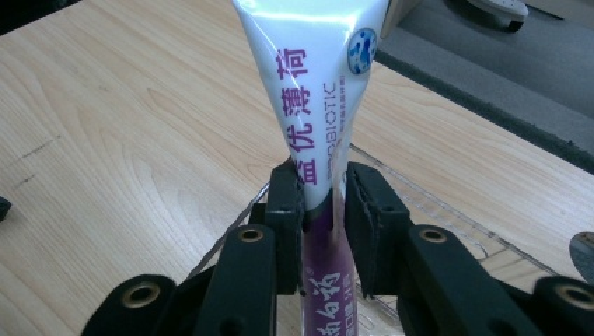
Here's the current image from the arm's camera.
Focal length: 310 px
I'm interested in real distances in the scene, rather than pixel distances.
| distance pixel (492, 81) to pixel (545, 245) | 123.2 centimetres |
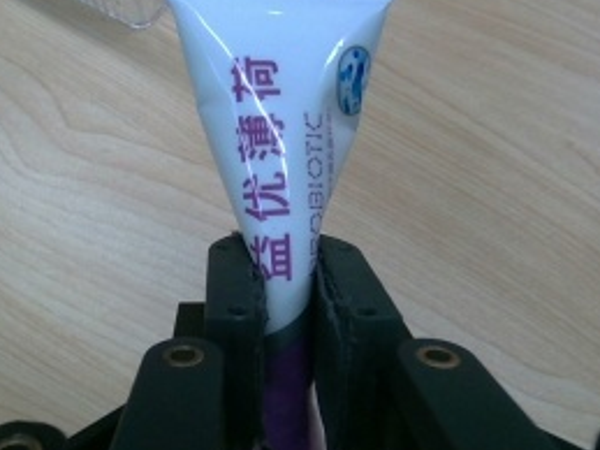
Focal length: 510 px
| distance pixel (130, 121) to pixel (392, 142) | 11.4 centimetres |
